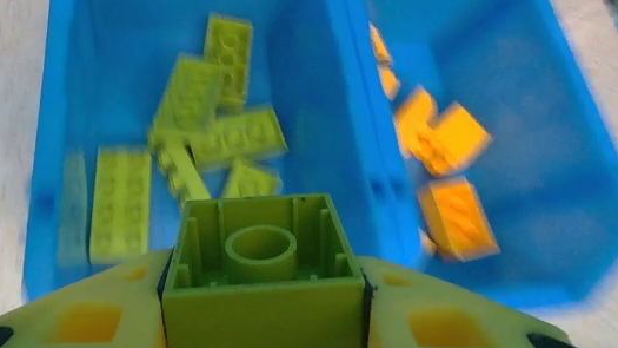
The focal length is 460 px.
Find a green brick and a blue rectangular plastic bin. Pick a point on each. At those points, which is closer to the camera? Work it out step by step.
Green brick: pixel (263, 299), depth ≈ 7.0 cm
Blue rectangular plastic bin: pixel (458, 6), depth ≈ 35.8 cm
Compare the depths: 7.0 < 35.8
Closer to the camera: green brick
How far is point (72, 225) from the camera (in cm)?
20.6
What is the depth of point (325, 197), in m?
0.092
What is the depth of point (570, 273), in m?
0.277
